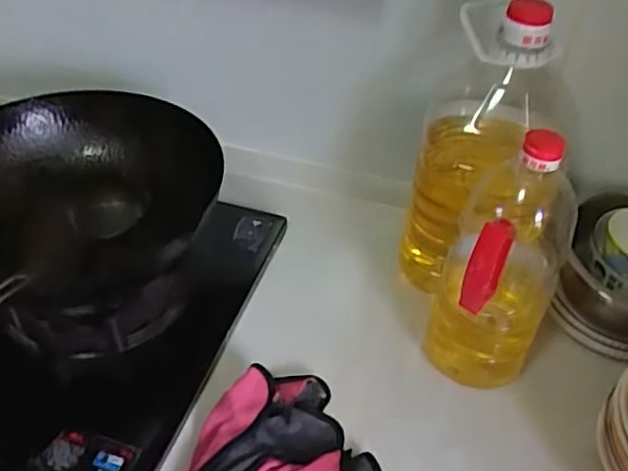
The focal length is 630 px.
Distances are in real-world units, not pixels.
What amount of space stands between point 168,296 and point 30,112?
273 millimetres

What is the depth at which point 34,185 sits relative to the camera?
0.728 metres

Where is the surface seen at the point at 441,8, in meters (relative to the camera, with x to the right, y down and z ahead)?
(0.148, -0.264, 0.734)

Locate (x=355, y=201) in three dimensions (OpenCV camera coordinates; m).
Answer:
(0.061, -0.050, 0.924)

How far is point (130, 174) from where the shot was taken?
75.8 centimetres

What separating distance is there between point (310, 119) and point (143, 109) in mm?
424

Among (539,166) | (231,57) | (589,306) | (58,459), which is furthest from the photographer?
(231,57)

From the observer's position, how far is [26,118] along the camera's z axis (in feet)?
2.421

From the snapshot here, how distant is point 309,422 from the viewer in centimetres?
60.8

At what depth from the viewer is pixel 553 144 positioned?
51.6 centimetres

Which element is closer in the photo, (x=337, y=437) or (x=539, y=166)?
(x=539, y=166)

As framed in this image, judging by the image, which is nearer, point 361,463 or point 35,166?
point 361,463

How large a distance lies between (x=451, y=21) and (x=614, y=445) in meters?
0.497

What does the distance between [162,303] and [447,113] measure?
1.305ft

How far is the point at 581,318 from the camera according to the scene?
27.30 inches

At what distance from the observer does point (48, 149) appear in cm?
75.5

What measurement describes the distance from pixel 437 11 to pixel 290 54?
0.834 feet

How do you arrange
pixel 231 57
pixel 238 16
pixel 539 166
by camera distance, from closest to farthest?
pixel 539 166 → pixel 238 16 → pixel 231 57

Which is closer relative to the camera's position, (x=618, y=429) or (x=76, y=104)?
(x=618, y=429)

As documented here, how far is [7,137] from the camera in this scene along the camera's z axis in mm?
733

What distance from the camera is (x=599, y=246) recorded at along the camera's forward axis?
0.717 metres

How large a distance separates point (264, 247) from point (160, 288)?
16.3cm

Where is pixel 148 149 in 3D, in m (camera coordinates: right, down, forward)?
(-0.196, -0.102, 0.750)
